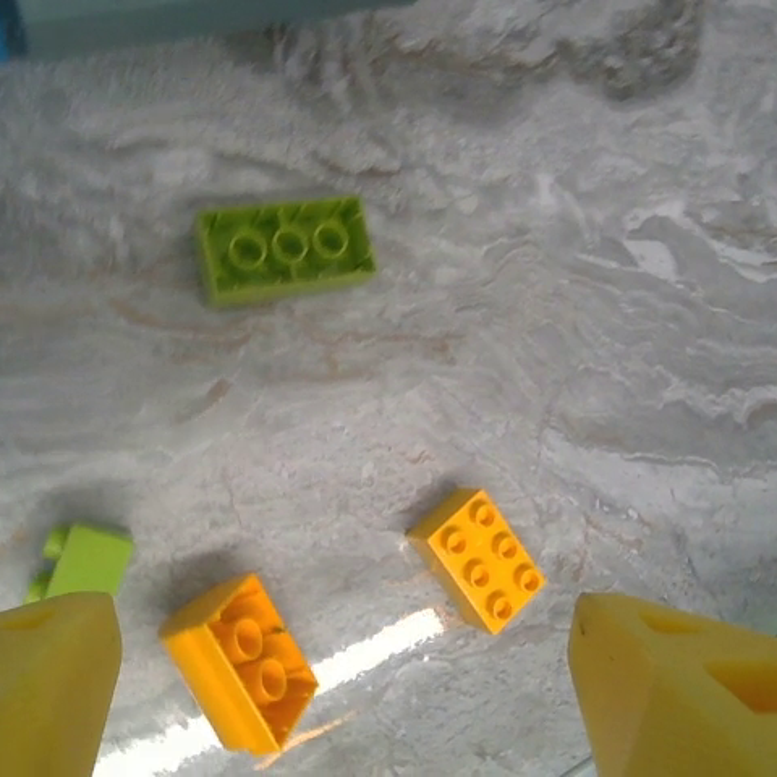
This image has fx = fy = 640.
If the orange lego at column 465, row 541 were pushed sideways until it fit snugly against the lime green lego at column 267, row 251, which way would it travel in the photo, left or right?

Left.

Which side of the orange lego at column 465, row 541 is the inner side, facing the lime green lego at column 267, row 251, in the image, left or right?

Left.

